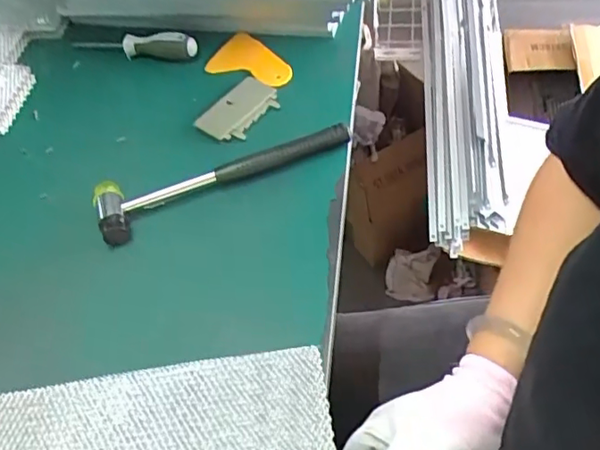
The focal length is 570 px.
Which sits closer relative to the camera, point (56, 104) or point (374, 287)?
point (56, 104)

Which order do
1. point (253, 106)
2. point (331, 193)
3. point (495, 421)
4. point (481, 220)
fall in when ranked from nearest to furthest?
point (495, 421) < point (331, 193) < point (253, 106) < point (481, 220)

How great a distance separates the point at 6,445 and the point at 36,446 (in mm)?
25

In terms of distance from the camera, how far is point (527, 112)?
1.064m

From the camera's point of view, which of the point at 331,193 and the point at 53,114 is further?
the point at 53,114

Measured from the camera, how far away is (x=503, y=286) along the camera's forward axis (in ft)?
1.396

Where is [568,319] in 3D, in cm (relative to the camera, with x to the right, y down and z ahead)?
(14.2, 5.0, 30.3)

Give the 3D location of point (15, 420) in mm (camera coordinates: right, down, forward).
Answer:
(-204, 140, 411)

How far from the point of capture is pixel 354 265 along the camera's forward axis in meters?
1.336

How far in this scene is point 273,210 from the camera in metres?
0.534

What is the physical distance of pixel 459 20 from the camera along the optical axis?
2.973ft

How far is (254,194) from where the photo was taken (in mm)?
529

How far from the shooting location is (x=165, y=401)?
41.1cm

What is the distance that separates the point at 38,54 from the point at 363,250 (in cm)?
82.0

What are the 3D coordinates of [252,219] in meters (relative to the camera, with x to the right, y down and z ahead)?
(-0.045, -0.005, 0.536)

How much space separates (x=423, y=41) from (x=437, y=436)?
2.400 ft

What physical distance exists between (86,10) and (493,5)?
65.0cm

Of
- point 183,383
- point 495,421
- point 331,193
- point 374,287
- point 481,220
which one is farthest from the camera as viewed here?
point 374,287

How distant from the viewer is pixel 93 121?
1.944 ft

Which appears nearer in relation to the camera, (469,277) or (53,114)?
(53,114)

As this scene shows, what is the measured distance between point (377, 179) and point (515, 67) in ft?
1.145

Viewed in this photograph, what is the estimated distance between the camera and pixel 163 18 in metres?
0.638

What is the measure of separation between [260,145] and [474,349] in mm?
284
